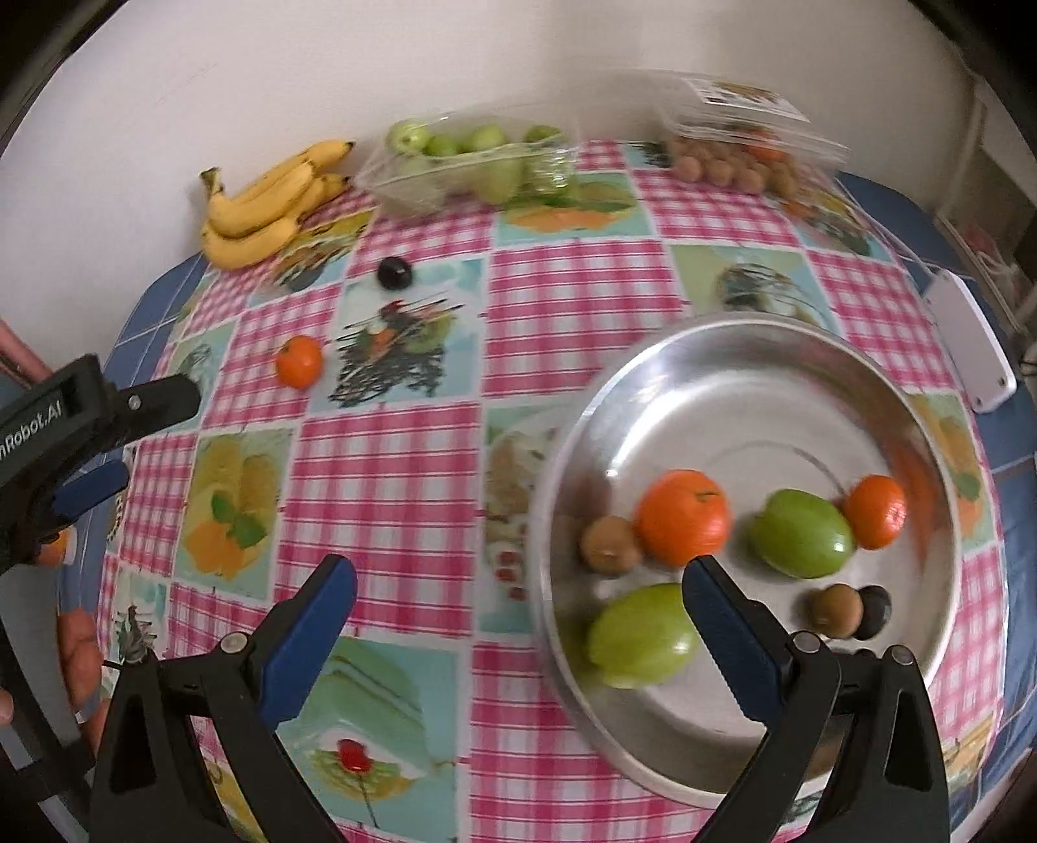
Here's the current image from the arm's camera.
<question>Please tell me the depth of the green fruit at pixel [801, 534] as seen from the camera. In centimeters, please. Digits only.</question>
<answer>13.1</answer>
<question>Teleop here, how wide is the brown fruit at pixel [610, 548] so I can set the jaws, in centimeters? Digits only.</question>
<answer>2.4</answer>
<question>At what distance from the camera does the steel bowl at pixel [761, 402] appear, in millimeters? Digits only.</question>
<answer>186</answer>
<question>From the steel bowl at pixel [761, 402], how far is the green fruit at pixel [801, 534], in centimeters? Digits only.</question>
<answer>8.3</answer>
